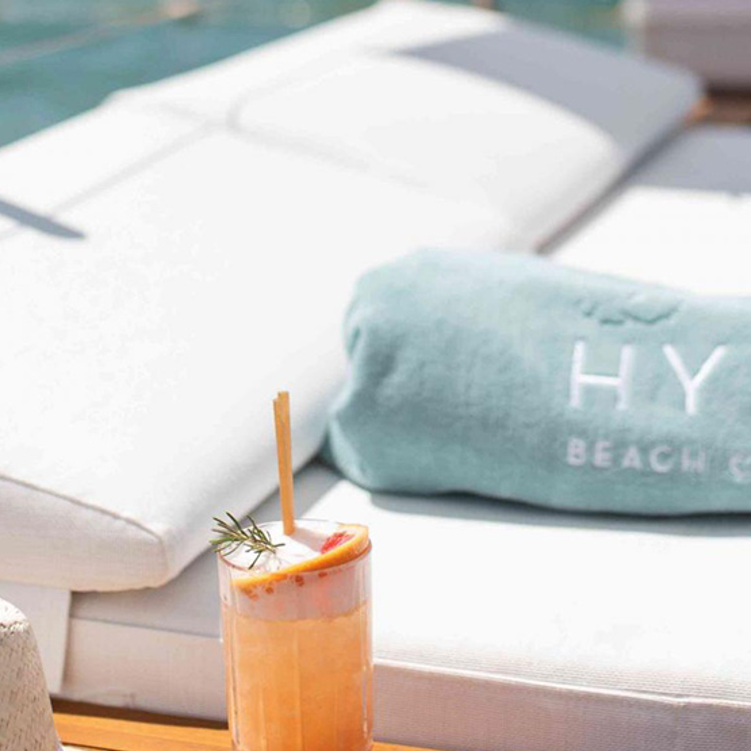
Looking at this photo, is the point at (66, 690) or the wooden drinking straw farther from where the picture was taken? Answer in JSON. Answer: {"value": "point at (66, 690)"}
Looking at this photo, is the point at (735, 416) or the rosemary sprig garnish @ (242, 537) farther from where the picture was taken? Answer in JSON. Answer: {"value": "point at (735, 416)"}
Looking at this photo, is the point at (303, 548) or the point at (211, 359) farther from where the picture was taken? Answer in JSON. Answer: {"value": "point at (211, 359)"}
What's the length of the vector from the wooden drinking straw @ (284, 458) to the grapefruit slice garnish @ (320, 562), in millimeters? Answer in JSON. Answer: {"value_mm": 52}
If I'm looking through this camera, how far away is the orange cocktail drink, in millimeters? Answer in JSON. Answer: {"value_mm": 1089}
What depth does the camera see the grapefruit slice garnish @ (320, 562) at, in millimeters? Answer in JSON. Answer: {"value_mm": 1065}
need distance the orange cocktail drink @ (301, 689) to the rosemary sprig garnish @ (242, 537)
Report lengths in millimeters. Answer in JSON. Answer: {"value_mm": 74}
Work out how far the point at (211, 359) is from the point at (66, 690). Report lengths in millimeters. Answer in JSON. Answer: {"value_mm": 239}
